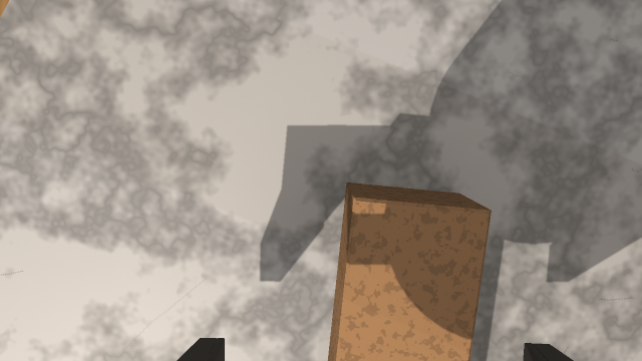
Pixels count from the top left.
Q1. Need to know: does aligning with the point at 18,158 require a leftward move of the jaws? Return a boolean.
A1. True

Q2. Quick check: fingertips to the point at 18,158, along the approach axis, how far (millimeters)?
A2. 29

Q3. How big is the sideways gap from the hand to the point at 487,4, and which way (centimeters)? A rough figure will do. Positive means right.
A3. +4

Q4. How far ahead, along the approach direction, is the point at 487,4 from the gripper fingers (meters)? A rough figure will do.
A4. 0.03

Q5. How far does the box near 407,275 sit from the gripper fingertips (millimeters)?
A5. 26

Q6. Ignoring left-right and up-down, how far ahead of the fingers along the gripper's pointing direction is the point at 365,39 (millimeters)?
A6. 31

